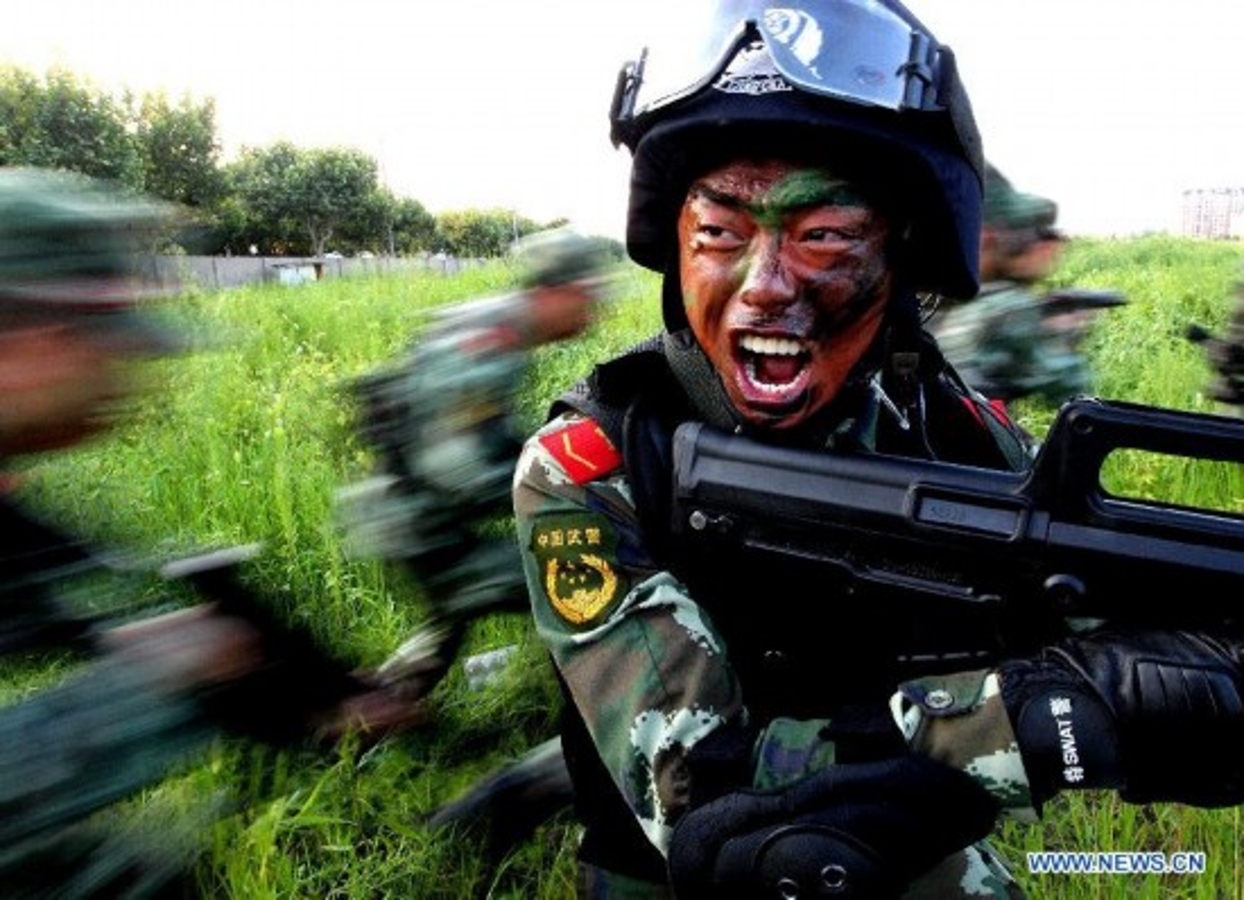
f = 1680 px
Determine whether the spot at pixel (107, 720) is positioned farther from the camera than the yellow badge on sleeve.

No.

How far does the camera sit from the tactical vest?

136 centimetres.

From this vantage point, how far off is the camouflage jacket at (695, 672)?

128 centimetres.

what is distance of the spot at pixel (541, 491) to the camera

134 centimetres.

How far does the tactical vest at (752, 598) sit from the camouflage jacket at (695, 672)?

11 centimetres.

How far away does the spot at pixel (225, 618) sit from the point where this was shot?

120 centimetres.

